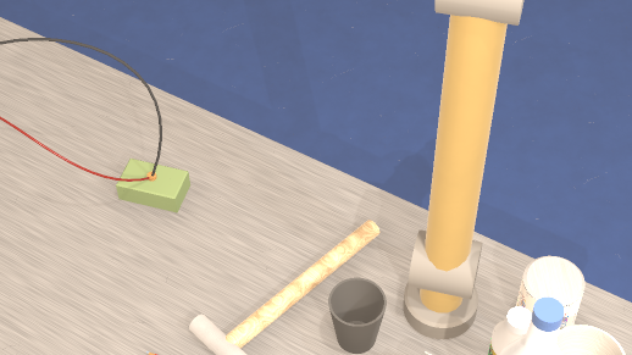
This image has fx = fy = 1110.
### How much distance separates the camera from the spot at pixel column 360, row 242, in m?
1.51

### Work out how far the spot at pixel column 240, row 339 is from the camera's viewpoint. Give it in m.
1.41

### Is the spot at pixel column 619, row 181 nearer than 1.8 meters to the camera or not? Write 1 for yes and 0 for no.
0

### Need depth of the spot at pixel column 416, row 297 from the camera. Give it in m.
1.44

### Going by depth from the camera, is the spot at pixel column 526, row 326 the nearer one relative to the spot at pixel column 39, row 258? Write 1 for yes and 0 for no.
1

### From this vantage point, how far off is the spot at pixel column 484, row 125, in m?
1.17

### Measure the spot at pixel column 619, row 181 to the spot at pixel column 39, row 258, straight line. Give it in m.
1.56

